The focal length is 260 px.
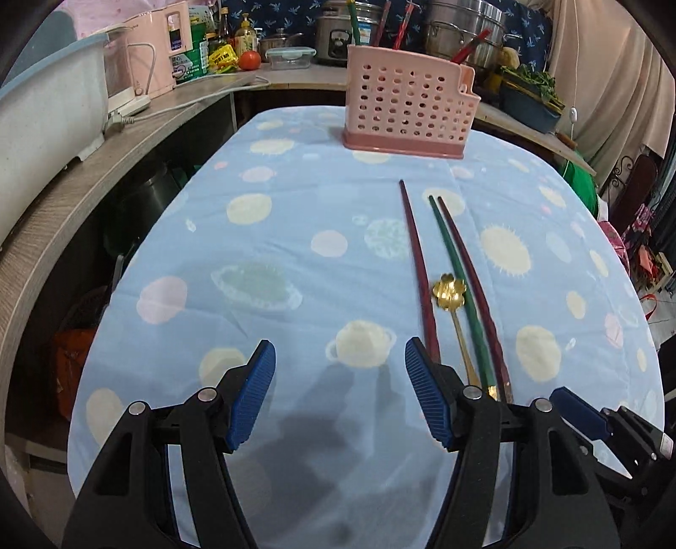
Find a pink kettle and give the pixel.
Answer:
(158,46)

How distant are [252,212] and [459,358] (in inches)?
8.44

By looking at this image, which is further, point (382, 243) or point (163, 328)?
point (382, 243)

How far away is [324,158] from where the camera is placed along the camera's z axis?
300 millimetres

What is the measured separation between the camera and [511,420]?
0.06m

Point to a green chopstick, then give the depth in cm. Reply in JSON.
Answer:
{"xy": [458, 270], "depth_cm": 19.9}

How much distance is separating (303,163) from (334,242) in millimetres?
138

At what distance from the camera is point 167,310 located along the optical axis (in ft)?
0.54

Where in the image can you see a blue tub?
[46, 110]

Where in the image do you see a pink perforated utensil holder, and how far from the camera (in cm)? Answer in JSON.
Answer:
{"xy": [407, 107], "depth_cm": 27.4}

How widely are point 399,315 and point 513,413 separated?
113mm

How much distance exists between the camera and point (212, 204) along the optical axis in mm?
238

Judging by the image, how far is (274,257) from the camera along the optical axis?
0.20 m

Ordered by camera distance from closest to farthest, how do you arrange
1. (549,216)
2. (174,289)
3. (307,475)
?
(307,475)
(174,289)
(549,216)

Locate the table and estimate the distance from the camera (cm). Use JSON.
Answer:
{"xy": [275, 236], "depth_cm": 21.4}

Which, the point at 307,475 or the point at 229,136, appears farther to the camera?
the point at 229,136

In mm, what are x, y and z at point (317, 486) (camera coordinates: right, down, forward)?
(-11, 115, 106)

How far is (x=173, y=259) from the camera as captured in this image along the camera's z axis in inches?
7.56

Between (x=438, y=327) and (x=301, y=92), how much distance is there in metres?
0.59

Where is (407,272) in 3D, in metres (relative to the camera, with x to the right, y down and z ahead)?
(0.053, -0.002, 0.199)

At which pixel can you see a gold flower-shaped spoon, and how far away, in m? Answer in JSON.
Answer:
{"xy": [448, 292], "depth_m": 0.181}

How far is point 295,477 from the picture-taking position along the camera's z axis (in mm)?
109

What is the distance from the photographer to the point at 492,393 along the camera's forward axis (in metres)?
0.14
